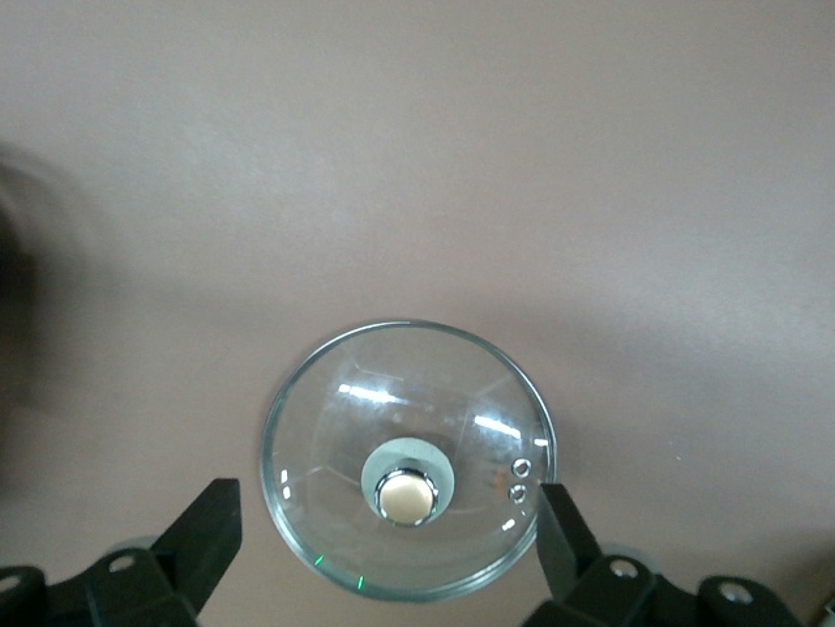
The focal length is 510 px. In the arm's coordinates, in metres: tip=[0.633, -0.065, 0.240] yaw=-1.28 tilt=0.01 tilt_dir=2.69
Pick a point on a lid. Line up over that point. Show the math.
Lid: pixel (393, 393)
Where the gripper would land: (412, 367)
Offset right in the image ≈ -0.015 m
Offset up in the image ≈ -0.022 m
Image right, in the arm's axes = (cos(yaw), sin(yaw)) = (cos(-1.28), sin(-1.28)) = (0.287, -0.958)
Image up, in the arm's axes = (-sin(yaw), cos(yaw)) = (0.958, 0.287)
Move = offset right * image right + offset up * image up = -0.015 * (0.287, -0.958) + (-0.022) * (0.958, 0.287) = (-0.025, 0.008) m
New position = tip + move = (0.633, -0.065) + (-0.025, 0.008) = (0.608, -0.057) m
Distance to move = sqrt((-0.025)^2 + 0.008^2) = 0.026 m
Lined up before moving (within 0.02 m)? 0.026 >= 0.02, so no
